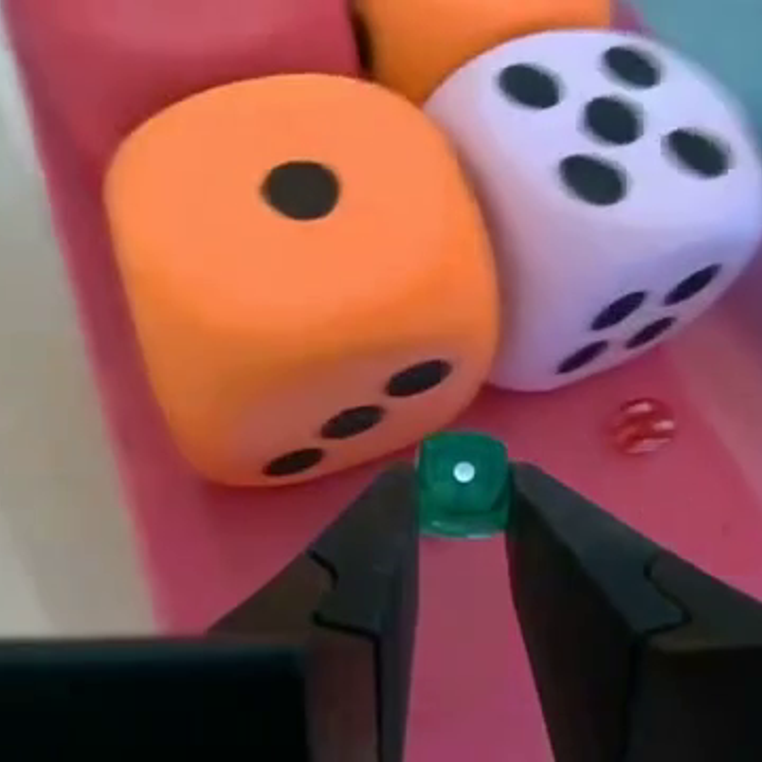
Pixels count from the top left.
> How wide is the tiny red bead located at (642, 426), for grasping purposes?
The tiny red bead located at (642, 426): about 2.2 centimeters.
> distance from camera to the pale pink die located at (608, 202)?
The pale pink die located at (608, 202) sits about 16.1 centimeters away.
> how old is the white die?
can't tell from the photo
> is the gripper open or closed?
it's mostly closed, with its tips on either side of a small green die.
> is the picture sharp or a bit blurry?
a bit blurry
